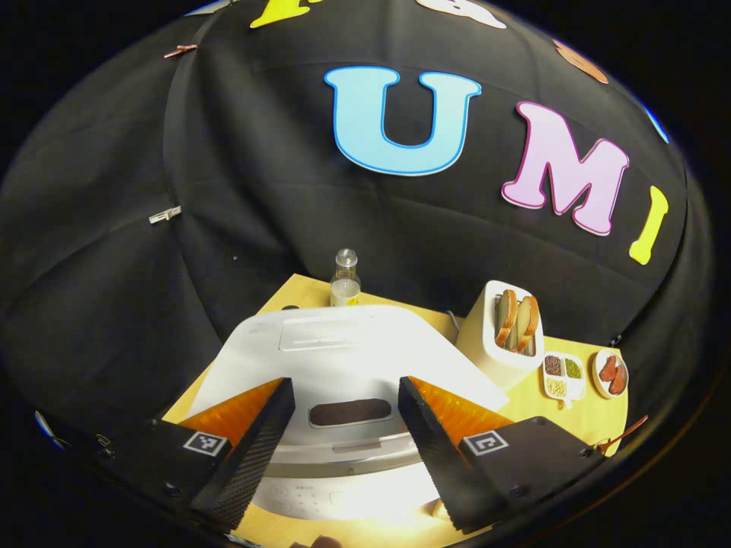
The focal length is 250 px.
> How much distance separates the camera from the toaster at (483, 348)? I need it in inches. A rough figure will do. Reply in plain English.
Estimated at 13 in.
> Give me the depth of the surface at (302, 125). I need it in inches. A rough figure will do. Reply in plain English.
Maybe 18 in.
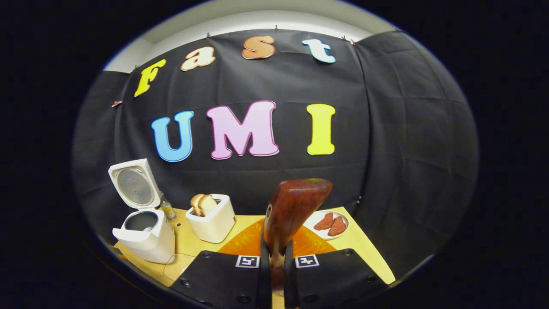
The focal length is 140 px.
> How much distance separates the camera from the surface at (228, 141)? I need it in inches. A rough figure will do. Reply in plain English.
Estimated at 27 in.
> Give me the depth of the spoon at (291, 210). I need it in inches. A rough figure will do. Reply in plain English.
Maybe 3 in.
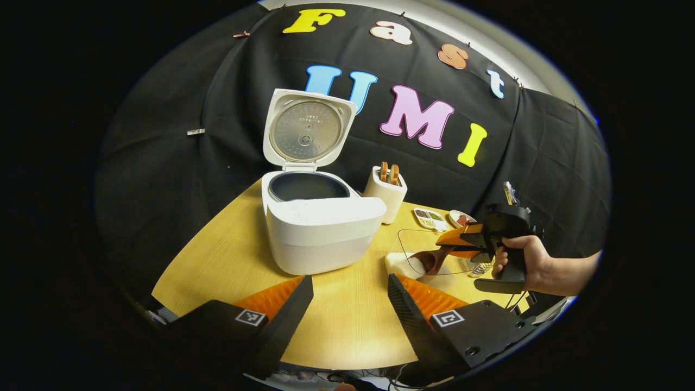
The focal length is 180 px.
> How much distance separates the camera from the rice cooker at (320, 227)? I need it in inches. A rough figure will do. Reply in plain English.
Estimated at 10 in.
> Give me the depth of the surface at (422, 214). I need it in inches. A rough figure will do. Reply in plain English.
Maybe 30 in.
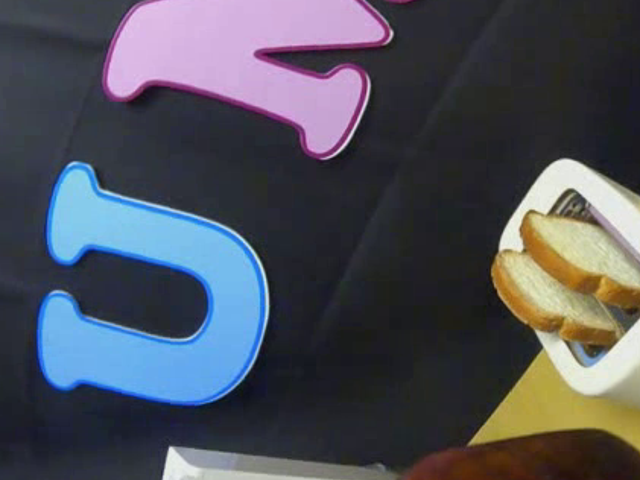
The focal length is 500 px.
> How much distance separates the camera from the surface at (23, 135)? I need it in inches. A rough figure will do. Reply in plain English.
Estimated at 19 in.
> Give me the depth of the surface at (389, 344). I need it in inches. A rough figure will do. Reply in plain English.
Maybe 23 in.
